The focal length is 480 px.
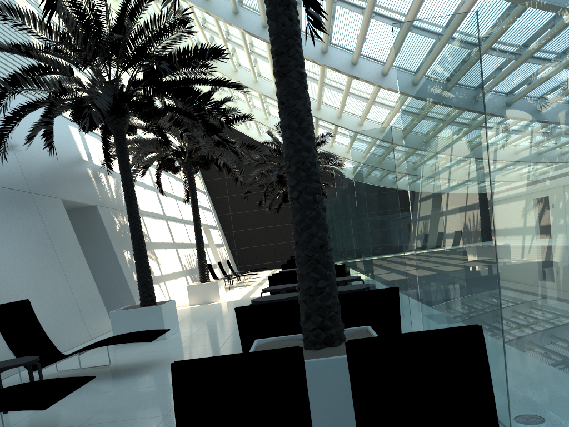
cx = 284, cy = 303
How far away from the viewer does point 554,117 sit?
86.6 inches

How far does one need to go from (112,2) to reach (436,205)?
887 inches

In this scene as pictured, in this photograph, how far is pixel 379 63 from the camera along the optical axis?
47.6 ft

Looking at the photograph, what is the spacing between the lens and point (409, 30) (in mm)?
2926

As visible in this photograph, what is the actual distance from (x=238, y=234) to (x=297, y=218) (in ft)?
101

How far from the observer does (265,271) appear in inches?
1276

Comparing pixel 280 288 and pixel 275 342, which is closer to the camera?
pixel 275 342

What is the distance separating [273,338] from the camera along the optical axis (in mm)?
4179

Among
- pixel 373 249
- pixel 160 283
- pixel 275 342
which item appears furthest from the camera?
pixel 160 283

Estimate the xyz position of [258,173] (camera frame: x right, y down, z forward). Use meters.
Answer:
(-1.19, -5.85, 21.81)

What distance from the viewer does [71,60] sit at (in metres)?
9.06

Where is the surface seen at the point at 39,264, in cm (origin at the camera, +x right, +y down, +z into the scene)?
(-475, -75, 940)

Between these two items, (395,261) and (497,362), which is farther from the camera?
(395,261)

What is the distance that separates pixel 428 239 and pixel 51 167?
1086 cm

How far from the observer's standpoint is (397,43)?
2.94 meters

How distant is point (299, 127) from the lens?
3.50m

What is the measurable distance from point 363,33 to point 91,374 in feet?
35.1

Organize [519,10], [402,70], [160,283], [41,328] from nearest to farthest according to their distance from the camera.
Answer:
1. [519,10]
2. [402,70]
3. [41,328]
4. [160,283]

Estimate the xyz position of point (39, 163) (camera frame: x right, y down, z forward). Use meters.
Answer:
(-5.49, -3.13, 10.83)

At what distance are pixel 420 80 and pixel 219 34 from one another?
16293 millimetres

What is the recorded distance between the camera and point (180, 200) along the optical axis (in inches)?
936

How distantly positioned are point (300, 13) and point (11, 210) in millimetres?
9477

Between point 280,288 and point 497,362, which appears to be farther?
point 280,288
